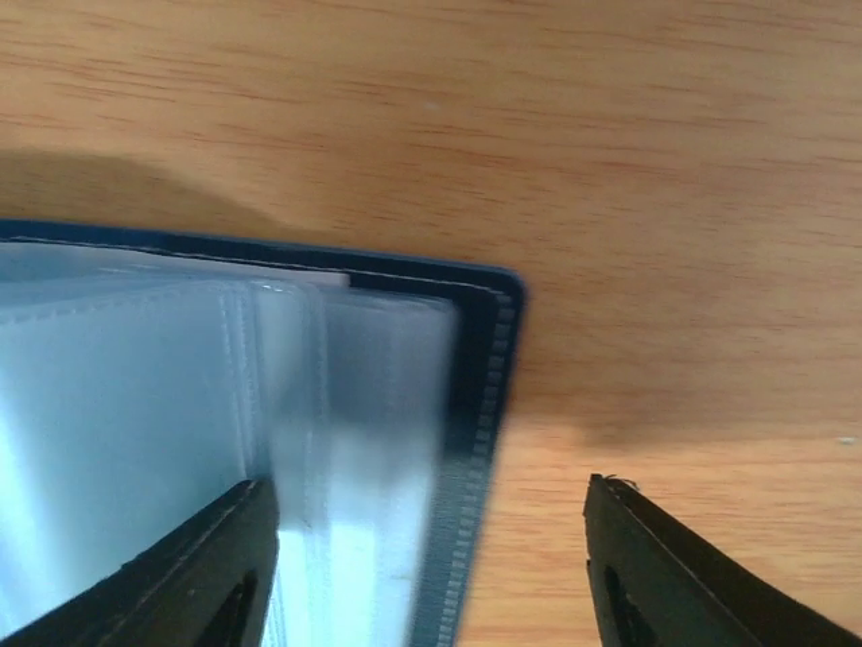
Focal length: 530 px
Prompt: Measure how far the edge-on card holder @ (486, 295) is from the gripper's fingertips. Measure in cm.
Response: Approx. 3.9 cm.

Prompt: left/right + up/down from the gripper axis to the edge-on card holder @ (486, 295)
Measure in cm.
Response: 0.9 cm to the right / 3.6 cm up.

